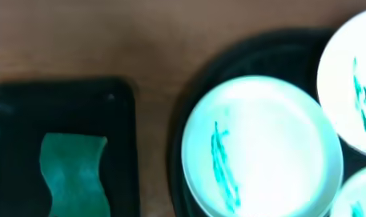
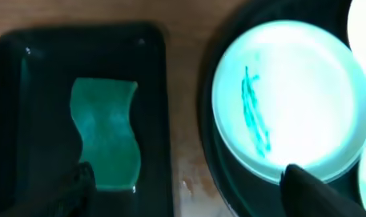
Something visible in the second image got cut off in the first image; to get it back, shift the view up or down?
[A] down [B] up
A

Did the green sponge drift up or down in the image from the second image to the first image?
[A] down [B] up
A

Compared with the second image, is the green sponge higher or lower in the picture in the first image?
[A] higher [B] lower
B

